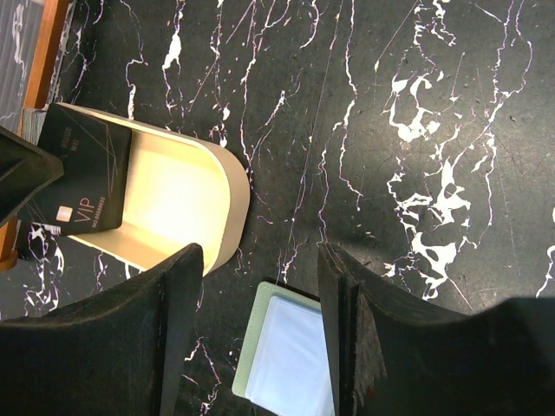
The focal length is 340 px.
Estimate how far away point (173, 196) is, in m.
0.278
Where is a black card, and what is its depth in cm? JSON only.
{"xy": [83, 201], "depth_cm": 26.1}
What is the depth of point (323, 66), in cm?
23.1
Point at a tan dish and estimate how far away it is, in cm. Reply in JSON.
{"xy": [187, 192], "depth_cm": 27.3}
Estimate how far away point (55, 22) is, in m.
0.274
